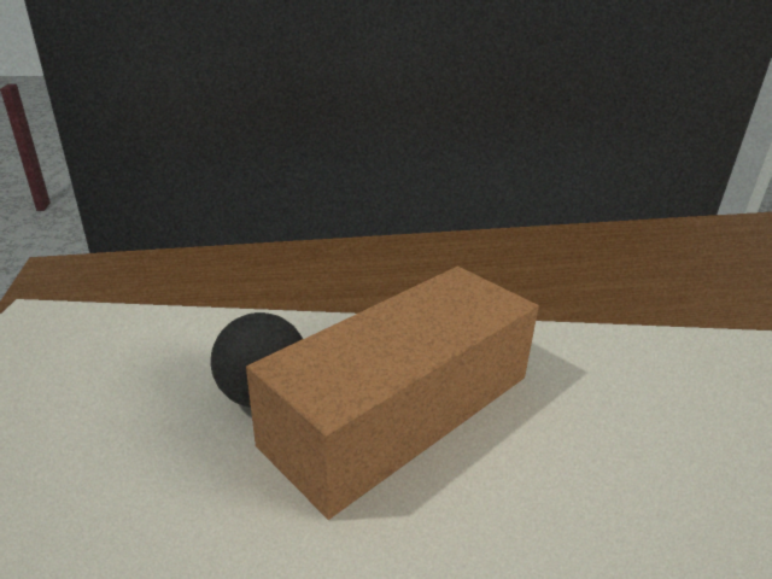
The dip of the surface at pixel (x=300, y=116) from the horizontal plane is 90°.
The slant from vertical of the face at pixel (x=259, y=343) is 56°.
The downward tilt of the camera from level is 31°.
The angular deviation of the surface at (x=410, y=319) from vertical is 90°.
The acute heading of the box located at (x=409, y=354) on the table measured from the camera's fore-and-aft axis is 46°.
